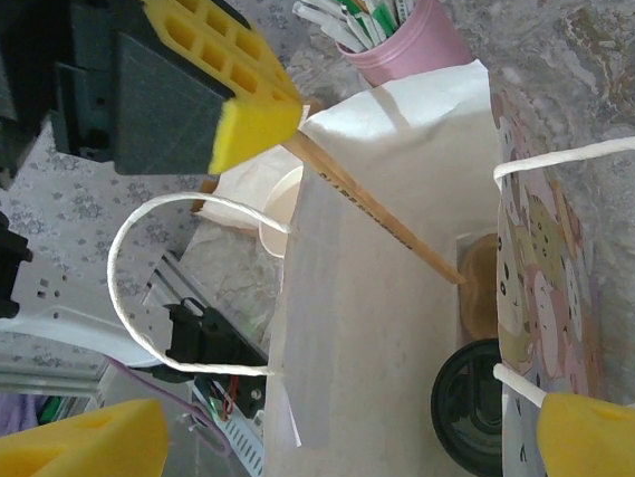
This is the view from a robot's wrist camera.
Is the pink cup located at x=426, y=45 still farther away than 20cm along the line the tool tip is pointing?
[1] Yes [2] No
1
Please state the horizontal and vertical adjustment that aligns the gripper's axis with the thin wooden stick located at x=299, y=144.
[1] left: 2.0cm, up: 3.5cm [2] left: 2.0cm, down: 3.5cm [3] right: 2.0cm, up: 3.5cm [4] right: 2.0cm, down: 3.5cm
1
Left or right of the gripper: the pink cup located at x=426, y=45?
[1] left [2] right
2
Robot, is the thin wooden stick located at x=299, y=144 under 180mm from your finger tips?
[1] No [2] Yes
2
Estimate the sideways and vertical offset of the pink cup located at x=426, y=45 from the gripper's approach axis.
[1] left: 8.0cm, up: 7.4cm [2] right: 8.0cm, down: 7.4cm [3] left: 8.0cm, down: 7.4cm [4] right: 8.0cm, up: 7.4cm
4
